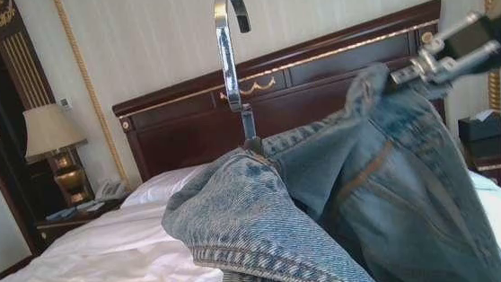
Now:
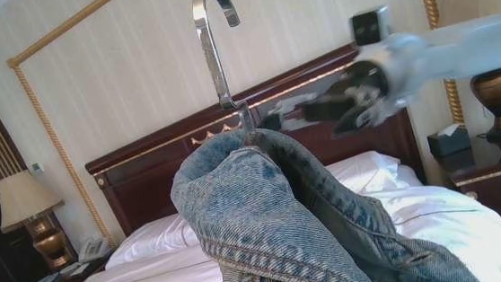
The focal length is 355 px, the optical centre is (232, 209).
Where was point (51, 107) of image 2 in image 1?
[86, 43]
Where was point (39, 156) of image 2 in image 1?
[69, 92]
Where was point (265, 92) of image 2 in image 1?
[299, 54]
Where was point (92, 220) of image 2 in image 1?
[113, 162]
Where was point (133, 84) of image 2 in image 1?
[169, 30]
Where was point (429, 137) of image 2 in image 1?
[460, 121]
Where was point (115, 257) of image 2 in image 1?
[130, 199]
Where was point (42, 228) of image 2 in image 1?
[64, 163]
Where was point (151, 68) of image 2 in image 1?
[189, 15]
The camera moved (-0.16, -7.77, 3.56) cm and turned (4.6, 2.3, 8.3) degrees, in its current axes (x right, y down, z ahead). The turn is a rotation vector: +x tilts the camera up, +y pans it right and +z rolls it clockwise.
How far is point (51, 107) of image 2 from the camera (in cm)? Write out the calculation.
In image 1: (86, 43)
Lens distortion: small
Corrected for the turn = (86, 43) rotated by (-4.6, -2.3, -8.3) degrees = (54, 97)
Shift in y = 97 - 107 = -10 px
Pixels from centre = 97 - 209 = -112 px
Depth = (focal length * move down - pixels from centre * move ahead) / shift = (355 * (-7.77) - (-112) * 3.56) / (-10) = (-2758.35 - (-398.72)) / (-10) = -2359.63 / (-10) = 236.0 cm
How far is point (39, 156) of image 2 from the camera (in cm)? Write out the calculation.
In image 1: (69, 92)
Lens distortion: small
Corrected for the turn = (69, 92) rotated by (-4.6, -2.3, -8.3) degrees = (42, 146)
Shift in y = 146 - 156 = -10 px
Pixels from centre = 146 - 209 = -63 px
Depth = (focal length * move down - pixels from centre * move ahead) / shift = (355 * (-7.77) - (-63) * 3.56) / (-10) = (-2758.35 - (-224.28)) / (-10) = -2534.07 / (-10) = 253.4 cm
